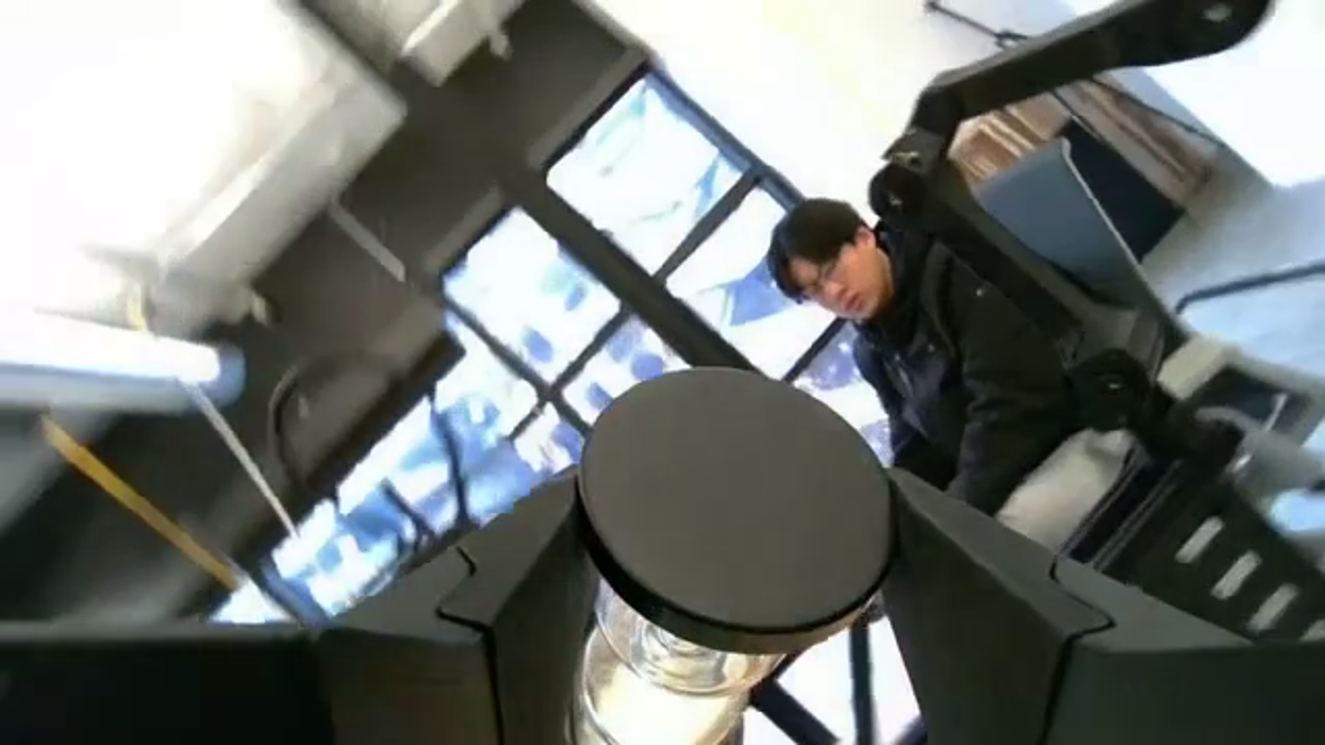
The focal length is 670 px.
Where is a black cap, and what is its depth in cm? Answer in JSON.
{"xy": [733, 483], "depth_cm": 9.5}
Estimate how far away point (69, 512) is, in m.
2.90
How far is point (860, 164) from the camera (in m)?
2.94
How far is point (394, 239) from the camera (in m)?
3.09
